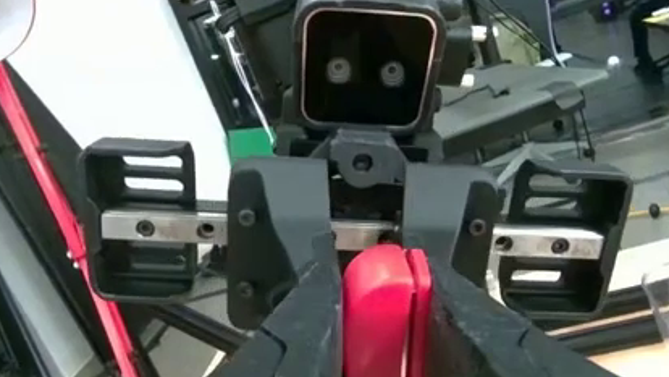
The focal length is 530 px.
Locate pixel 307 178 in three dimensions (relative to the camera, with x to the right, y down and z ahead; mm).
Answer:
(-8, -3, 161)

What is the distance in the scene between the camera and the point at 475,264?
168 millimetres

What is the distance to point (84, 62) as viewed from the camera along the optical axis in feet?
10.46

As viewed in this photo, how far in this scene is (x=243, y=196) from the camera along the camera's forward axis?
0.533 feet

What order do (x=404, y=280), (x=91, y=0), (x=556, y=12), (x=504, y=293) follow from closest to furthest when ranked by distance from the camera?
(x=404, y=280), (x=504, y=293), (x=91, y=0), (x=556, y=12)

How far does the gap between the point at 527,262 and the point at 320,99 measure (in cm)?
9.9

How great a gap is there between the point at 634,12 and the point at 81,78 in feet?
11.77

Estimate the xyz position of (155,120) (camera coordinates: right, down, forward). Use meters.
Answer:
(-1.164, -0.442, 3.423)

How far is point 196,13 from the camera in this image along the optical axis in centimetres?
356.4

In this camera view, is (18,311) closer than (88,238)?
No

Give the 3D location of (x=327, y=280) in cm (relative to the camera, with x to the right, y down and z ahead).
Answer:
(-0.1, 1.7, 9.5)

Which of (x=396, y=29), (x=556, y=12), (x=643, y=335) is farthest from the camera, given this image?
(x=556, y=12)

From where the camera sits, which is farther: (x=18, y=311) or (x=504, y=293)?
(x=18, y=311)

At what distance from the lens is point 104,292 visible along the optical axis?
0.18m

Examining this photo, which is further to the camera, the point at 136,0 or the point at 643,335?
the point at 136,0

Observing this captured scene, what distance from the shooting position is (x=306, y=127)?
7.82 inches

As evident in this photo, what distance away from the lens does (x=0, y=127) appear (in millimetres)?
526

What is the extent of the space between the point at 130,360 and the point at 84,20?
125.70 inches

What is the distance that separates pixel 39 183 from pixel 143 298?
39.0cm

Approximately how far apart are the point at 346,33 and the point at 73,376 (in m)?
3.23

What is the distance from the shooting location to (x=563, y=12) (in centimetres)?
353.4

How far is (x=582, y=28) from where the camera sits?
11.591 feet

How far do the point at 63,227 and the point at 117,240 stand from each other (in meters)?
0.38
